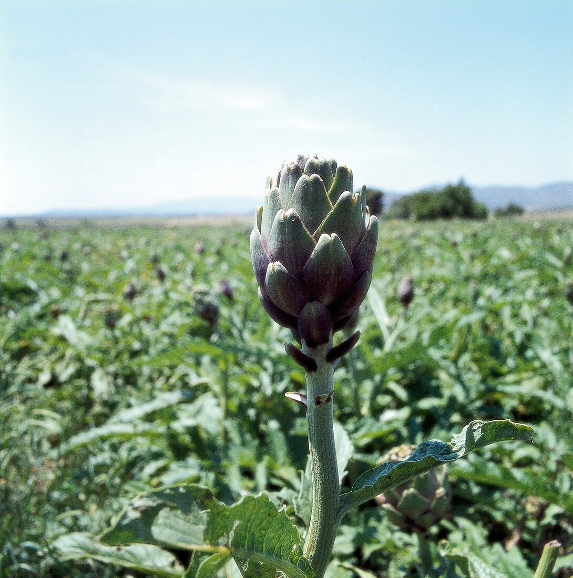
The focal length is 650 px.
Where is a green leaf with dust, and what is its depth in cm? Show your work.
Position in the image: (432, 457)
Opposite edges: (341, 497), (527, 426)
Apparent size = √((527 − 341)² + (497 − 426)²) = 199 px
Real size ≈ 11.5 cm
Distance from the camera = focal length × real size ÷ apparent size = 650 × 11.5 ÷ 199 = 37.6 cm
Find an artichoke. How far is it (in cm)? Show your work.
Position in the image: (313, 247)
Opposite edges: (311, 344), (314, 157)
Apparent size = √((314 − 311)² + (344 − 157)²) = 187 px
Real size ≈ 11.2 cm
Distance from the camera = focal length × real size ÷ apparent size = 650 × 11.2 ÷ 187 = 38.9 cm
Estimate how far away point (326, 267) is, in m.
0.374
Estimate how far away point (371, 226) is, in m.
0.395
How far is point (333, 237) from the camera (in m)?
0.371
